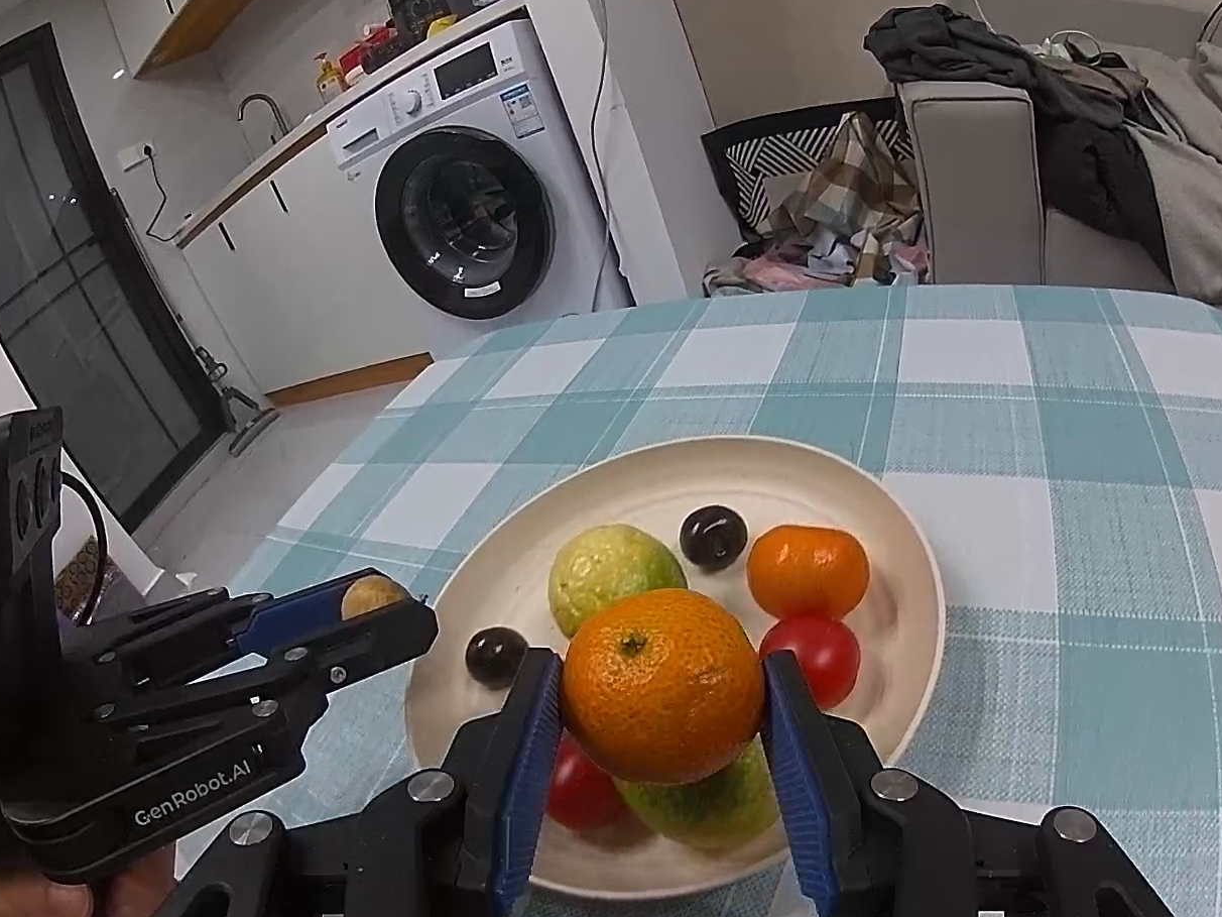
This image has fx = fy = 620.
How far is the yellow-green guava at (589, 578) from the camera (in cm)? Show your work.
Actual size ≈ 4.5 cm
Endpoints: (547, 598), (665, 545)
Apparent size = √((665 − 547)² + (598 − 545)²) = 129 px
Distance from the camera = focal length × actual size ÷ apparent size = 620 × 4.5 ÷ 129 = 21.6 cm
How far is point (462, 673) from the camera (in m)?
0.241
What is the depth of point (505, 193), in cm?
126.9
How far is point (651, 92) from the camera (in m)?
1.137
